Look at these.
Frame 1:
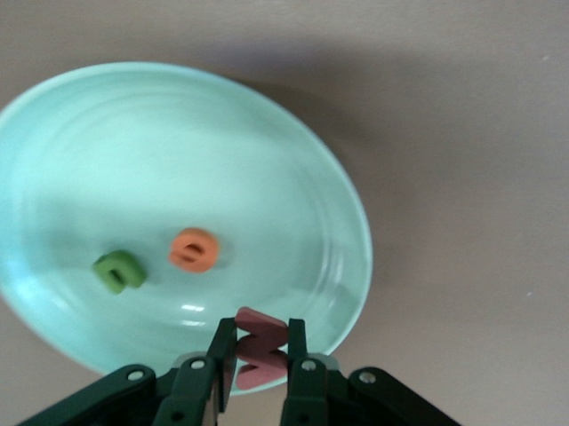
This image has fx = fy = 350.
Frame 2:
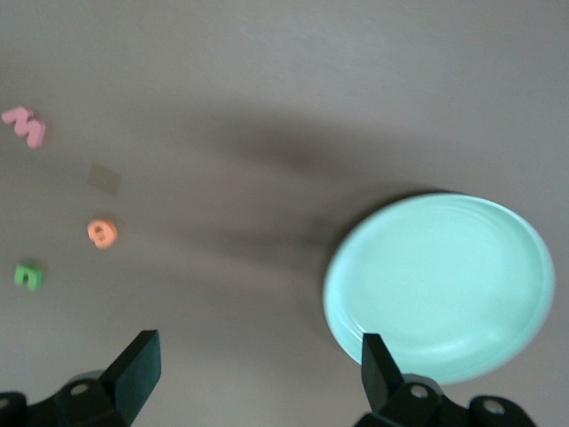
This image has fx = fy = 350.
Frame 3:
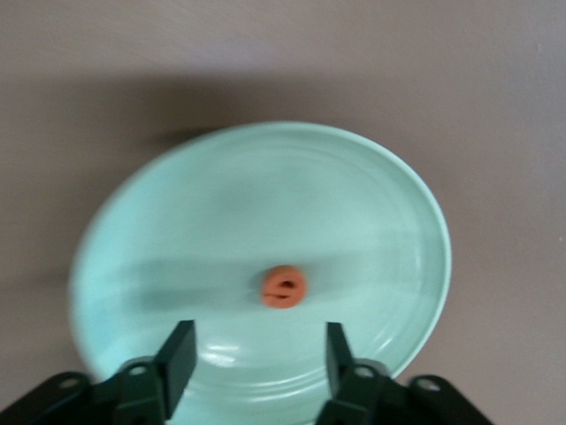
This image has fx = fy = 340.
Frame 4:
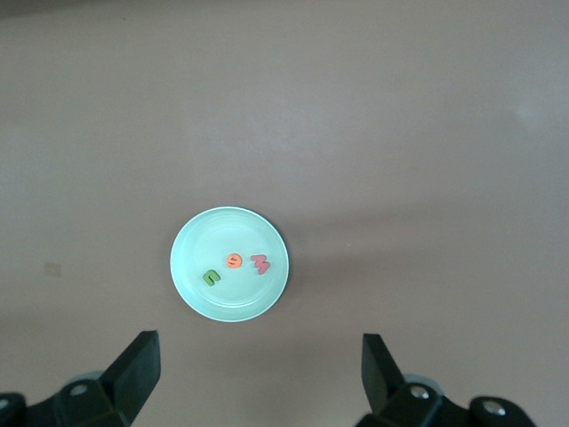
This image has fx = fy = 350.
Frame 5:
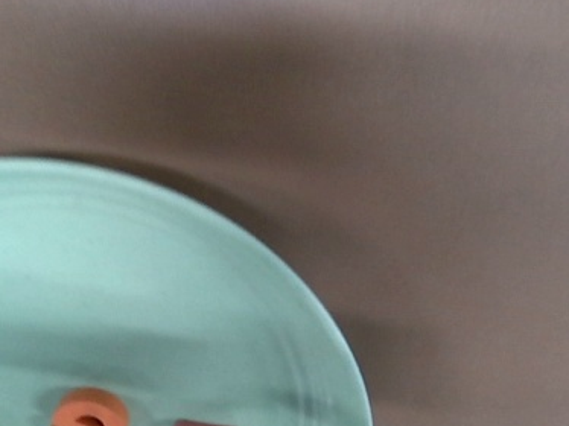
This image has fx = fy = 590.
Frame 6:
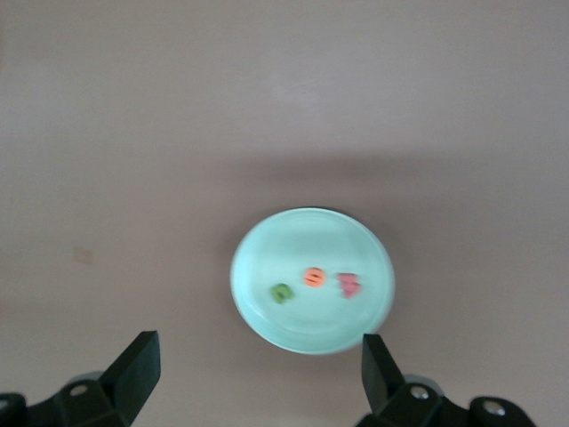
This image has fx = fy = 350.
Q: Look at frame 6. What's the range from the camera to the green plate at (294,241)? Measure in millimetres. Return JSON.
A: {"value_mm": 436}
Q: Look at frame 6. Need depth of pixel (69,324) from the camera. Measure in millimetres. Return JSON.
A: {"value_mm": 516}
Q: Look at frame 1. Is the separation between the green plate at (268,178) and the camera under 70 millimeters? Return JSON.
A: {"value": false}
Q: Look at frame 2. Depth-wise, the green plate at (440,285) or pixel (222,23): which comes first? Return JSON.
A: {"value": "pixel (222,23)"}
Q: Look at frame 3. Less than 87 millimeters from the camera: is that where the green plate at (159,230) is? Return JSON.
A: {"value": false}
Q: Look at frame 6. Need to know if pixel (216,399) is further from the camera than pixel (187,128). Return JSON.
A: {"value": true}
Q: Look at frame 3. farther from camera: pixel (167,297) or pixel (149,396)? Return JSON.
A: {"value": "pixel (167,297)"}
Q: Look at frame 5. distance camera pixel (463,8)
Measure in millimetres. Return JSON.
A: {"value_mm": 163}
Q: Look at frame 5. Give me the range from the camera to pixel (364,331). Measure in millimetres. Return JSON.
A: {"value_mm": 194}
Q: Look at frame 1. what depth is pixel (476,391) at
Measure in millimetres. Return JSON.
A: {"value_mm": 243}
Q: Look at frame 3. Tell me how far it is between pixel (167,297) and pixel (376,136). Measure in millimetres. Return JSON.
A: {"value_mm": 142}
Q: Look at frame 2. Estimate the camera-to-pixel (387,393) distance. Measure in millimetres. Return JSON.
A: {"value_mm": 113}
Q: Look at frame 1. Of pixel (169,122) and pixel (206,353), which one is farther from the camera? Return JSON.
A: {"value": "pixel (169,122)"}
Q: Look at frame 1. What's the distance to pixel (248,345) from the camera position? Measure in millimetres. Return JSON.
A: {"value_mm": 152}
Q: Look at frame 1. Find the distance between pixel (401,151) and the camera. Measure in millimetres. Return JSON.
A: {"value_mm": 167}
